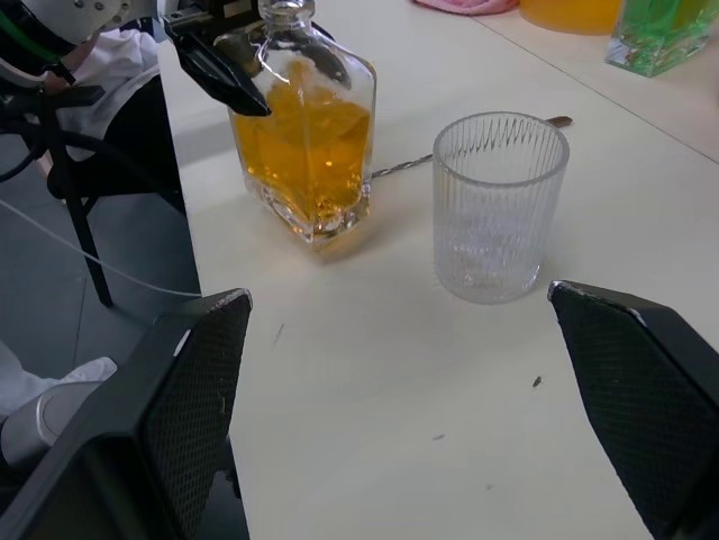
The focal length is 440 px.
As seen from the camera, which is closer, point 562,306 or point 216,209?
point 562,306

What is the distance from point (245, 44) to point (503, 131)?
0.159 meters

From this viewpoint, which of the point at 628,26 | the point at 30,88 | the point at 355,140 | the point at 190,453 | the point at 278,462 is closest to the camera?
the point at 190,453

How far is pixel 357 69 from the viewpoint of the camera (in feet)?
0.817

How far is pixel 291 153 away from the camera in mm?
258

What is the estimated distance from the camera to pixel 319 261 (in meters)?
0.306

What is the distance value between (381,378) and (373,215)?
0.442 feet

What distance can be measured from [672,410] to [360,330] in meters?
0.207

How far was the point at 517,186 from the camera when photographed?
0.671 ft

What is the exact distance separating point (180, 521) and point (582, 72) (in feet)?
1.683

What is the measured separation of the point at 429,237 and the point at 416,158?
0.093 metres

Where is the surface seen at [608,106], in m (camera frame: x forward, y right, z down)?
(0.399, 0.228, -0.147)

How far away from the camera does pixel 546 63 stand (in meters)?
0.464

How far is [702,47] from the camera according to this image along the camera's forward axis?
1.463ft

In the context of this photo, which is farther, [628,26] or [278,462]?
[628,26]

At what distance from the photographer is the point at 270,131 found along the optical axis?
0.256 metres

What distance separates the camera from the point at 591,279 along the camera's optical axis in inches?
10.79

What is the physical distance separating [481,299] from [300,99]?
0.512 feet

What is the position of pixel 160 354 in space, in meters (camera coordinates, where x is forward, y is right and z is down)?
(0.067, -0.031, 0.014)

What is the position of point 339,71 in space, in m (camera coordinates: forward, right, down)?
(0.242, -0.011, -0.108)

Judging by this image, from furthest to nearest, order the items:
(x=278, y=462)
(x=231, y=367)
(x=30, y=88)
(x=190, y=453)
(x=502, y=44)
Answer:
(x=502, y=44) → (x=30, y=88) → (x=278, y=462) → (x=231, y=367) → (x=190, y=453)

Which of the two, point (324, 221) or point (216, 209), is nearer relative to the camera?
point (324, 221)

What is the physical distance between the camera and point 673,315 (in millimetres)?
74
